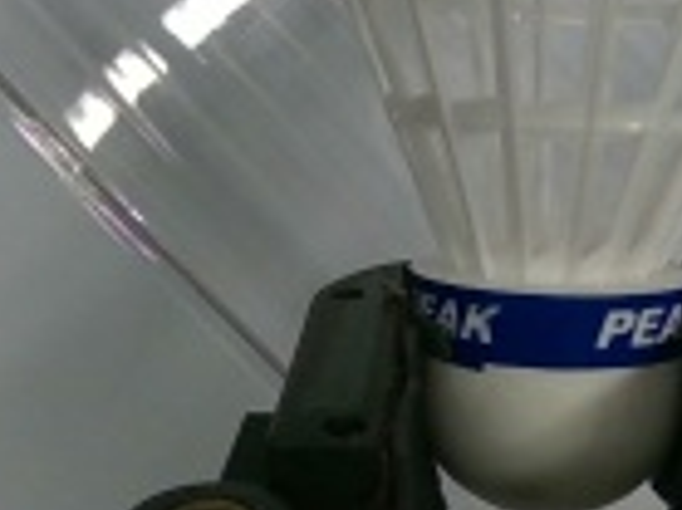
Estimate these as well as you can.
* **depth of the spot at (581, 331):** 3.6 inches.
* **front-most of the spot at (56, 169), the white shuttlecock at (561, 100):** The white shuttlecock at (561, 100).
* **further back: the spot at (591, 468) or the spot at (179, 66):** The spot at (179, 66).
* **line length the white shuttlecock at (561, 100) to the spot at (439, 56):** 0.4 inches.
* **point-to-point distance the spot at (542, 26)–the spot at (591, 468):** 1.6 inches.
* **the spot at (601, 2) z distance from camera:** 3.1 inches.
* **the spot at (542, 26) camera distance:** 3.2 inches.
